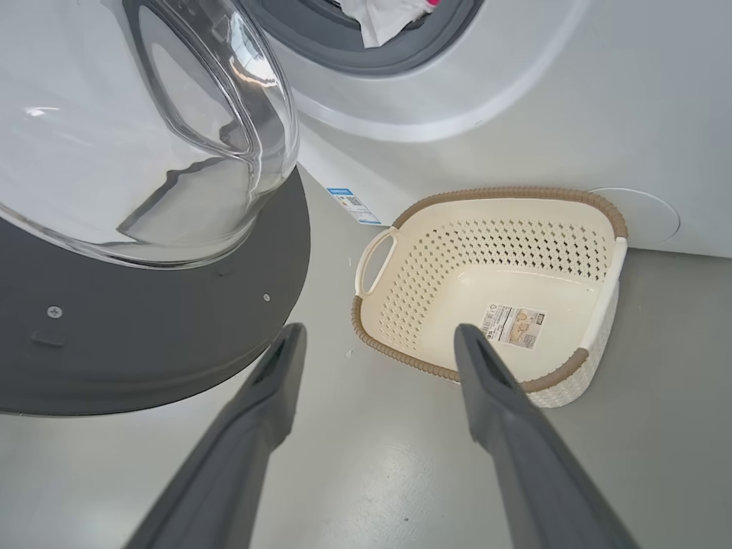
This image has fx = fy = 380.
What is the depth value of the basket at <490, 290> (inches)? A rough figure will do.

22

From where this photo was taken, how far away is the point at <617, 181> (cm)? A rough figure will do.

37

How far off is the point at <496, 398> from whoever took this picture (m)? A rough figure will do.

0.08

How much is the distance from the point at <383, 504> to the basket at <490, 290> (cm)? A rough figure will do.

33

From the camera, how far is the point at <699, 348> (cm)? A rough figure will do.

37

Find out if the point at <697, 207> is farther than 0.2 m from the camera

yes

